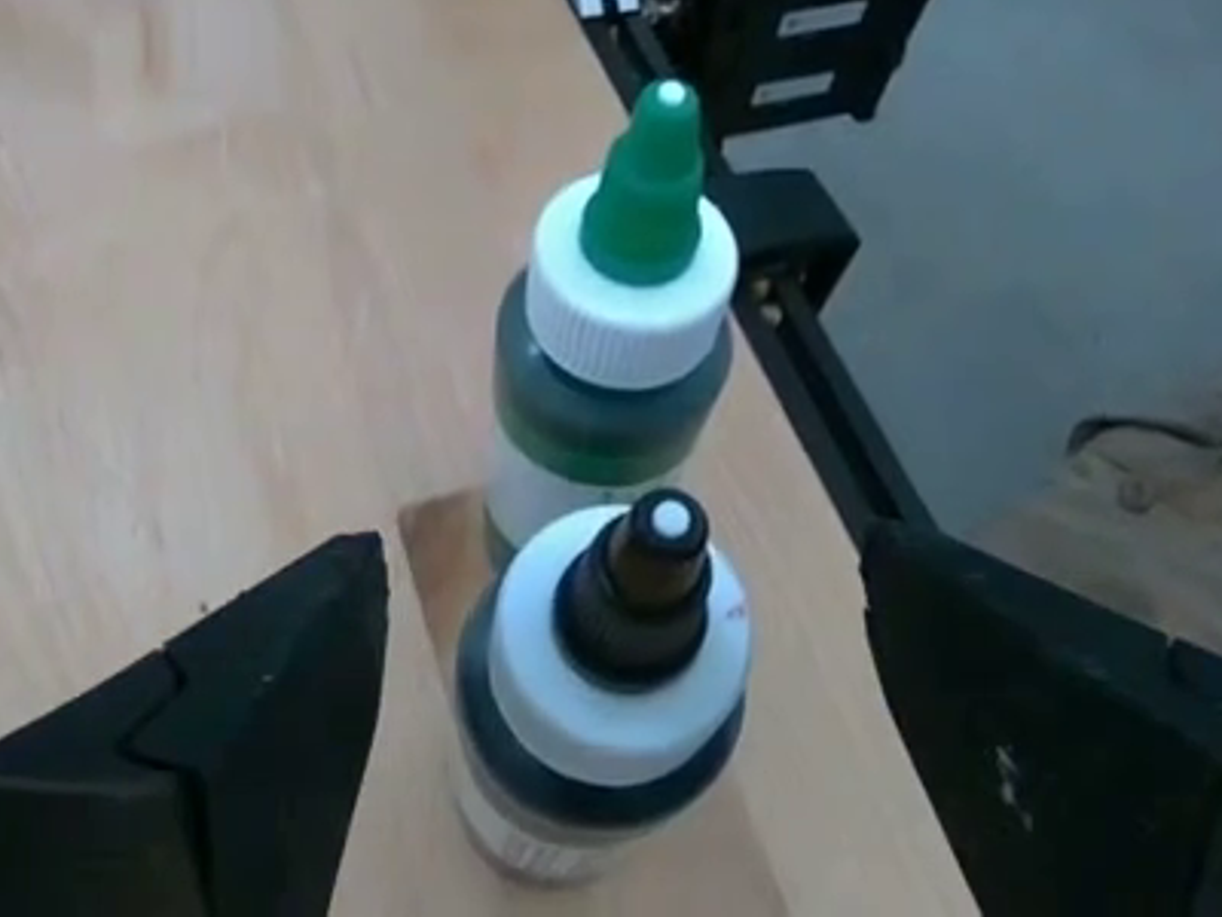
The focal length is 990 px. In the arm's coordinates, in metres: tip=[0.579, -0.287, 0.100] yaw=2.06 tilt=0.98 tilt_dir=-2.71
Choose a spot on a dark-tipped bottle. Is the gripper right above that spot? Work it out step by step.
Dark-tipped bottle: pixel (606, 689)
Going straight down, the gripper lands at: (618, 548)
Gap right in the picture: about -0.001 m
Gap up in the picture: about -0.012 m
Picture right, in the arm's axes = (cos(yaw), sin(yaw)) = (cos(2.06), sin(2.06)) = (-0.470, 0.883)
Picture up, in the arm's axes = (-sin(yaw), cos(yaw)) = (-0.883, -0.470)
Move = gap right * picture right + gap up * picture up = -0.001 * (-0.470, 0.883) + (-0.012) * (-0.883, -0.470) = (0.011, 0.005) m
New position = tip + move = (0.579, -0.287) + (0.011, 0.005) = (0.590, -0.282) m
Length of the move = sqrt(0.011^2 + 0.005^2) = 0.012 m
Lined up (within 0.02 m)? 0.012 < 0.02, so yes
